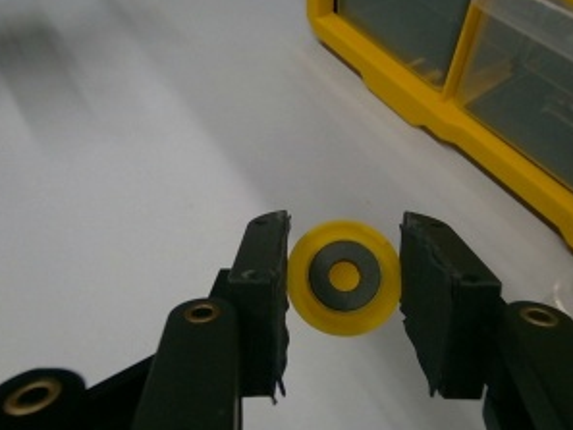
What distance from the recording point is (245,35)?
346 millimetres

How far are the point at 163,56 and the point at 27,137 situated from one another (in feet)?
0.381

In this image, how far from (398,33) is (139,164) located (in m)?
0.187

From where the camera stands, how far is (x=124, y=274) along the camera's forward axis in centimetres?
22.8

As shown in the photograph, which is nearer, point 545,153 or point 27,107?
point 545,153

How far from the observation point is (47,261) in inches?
9.29

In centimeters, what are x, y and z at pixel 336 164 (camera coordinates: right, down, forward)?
(3.2, -3.1, 26.3)

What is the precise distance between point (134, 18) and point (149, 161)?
0.572 feet

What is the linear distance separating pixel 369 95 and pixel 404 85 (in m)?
0.034

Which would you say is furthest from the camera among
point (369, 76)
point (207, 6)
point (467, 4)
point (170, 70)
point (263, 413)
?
point (207, 6)

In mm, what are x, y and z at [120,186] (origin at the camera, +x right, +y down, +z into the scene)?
(-102, -18, 263)

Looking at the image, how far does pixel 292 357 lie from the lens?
0.648ft

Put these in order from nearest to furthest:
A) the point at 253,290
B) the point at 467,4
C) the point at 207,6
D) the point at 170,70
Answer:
the point at 253,290 < the point at 467,4 < the point at 170,70 < the point at 207,6

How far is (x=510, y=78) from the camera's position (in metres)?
0.212

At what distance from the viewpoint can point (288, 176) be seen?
25.9 cm

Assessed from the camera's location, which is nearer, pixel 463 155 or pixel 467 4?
pixel 467 4

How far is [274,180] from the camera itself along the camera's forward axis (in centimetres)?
25.8

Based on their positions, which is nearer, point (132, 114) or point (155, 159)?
point (155, 159)

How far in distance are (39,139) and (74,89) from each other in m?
0.052

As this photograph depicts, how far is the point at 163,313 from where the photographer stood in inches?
8.43

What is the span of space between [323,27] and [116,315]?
24.2 cm

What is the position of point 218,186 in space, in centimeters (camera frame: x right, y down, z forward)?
(-4.1, -1.8, 25.8)

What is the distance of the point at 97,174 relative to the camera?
26.9 centimetres
